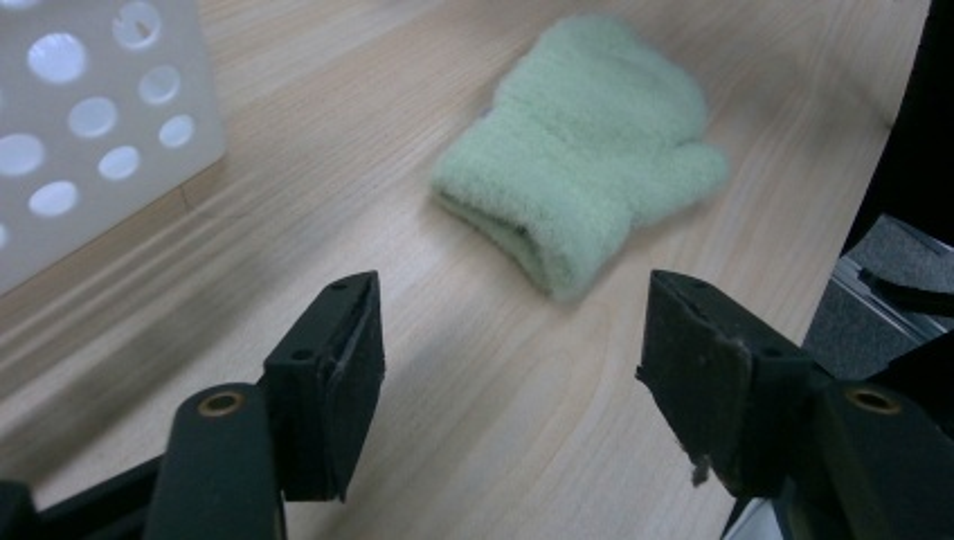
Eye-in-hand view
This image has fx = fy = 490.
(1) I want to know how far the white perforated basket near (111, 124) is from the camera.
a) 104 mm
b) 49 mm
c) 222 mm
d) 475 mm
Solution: a
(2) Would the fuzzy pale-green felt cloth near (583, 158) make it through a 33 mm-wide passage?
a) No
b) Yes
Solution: a
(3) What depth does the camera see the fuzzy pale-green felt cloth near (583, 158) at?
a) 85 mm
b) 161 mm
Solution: b
